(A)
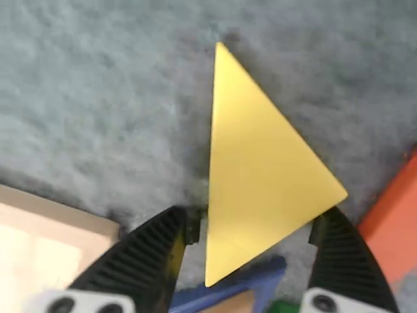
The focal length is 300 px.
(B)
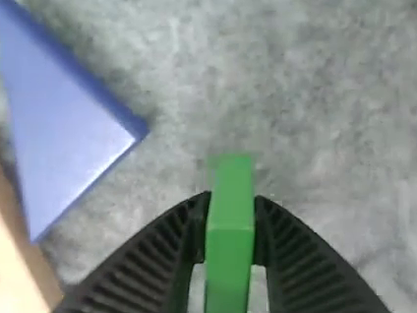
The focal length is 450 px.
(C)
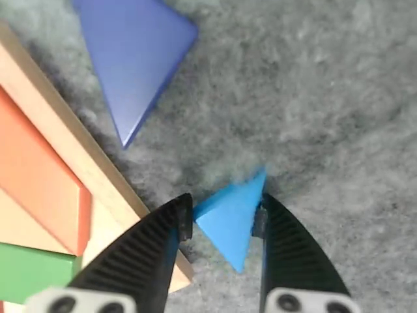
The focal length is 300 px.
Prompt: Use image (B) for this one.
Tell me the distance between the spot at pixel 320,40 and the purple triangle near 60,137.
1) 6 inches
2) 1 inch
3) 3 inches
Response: 3) 3 inches

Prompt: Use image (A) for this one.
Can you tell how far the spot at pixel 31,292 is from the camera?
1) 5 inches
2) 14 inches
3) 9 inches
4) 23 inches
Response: 1) 5 inches

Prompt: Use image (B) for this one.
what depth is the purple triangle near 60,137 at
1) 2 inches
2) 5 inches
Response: 2) 5 inches

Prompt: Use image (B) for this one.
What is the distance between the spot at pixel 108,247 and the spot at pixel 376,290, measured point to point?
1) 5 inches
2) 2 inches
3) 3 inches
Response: 3) 3 inches

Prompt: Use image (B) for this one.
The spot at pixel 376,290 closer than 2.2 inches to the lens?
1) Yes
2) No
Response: 2) No

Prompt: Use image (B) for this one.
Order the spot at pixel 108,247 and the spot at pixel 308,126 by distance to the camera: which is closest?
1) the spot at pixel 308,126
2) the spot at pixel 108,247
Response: 1) the spot at pixel 308,126

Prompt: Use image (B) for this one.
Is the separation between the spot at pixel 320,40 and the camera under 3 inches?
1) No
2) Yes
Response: 1) No

